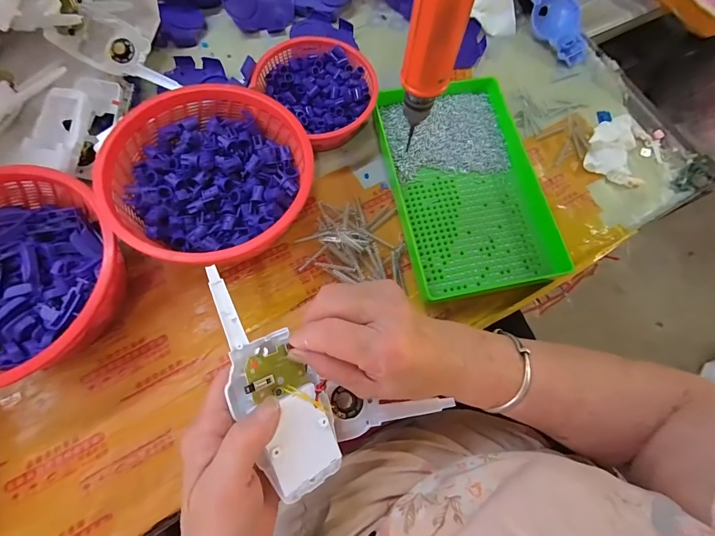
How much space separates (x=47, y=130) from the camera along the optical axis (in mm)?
373

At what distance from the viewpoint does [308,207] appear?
395 millimetres

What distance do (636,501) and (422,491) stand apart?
0.136 meters

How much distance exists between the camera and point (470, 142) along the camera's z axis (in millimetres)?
408

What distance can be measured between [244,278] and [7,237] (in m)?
0.208

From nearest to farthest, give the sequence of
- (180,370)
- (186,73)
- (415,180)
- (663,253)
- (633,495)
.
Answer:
1. (633,495)
2. (180,370)
3. (415,180)
4. (186,73)
5. (663,253)

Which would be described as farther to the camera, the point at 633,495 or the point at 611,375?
the point at 611,375

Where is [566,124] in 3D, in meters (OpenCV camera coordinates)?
(0.256, -0.175, 0.442)

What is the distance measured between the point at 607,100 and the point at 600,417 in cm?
40.9

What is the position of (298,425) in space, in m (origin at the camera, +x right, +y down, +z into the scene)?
(-0.041, 0.108, 0.249)

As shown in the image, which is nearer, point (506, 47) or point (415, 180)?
point (415, 180)

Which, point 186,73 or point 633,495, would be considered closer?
point 633,495

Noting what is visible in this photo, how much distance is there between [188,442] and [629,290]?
1.277 meters

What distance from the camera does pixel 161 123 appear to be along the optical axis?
1.157 ft

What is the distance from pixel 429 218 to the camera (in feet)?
1.269

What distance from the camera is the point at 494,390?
27.3cm

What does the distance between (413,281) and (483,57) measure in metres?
0.321

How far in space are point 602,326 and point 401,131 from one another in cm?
101.9

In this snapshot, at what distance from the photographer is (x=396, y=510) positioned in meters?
0.272

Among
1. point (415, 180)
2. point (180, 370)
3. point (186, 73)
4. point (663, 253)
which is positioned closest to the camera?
point (180, 370)

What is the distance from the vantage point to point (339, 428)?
29.8 centimetres

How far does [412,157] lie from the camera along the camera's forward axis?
1.312 feet

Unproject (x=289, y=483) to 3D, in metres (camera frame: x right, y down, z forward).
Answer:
(-0.044, 0.142, 0.237)
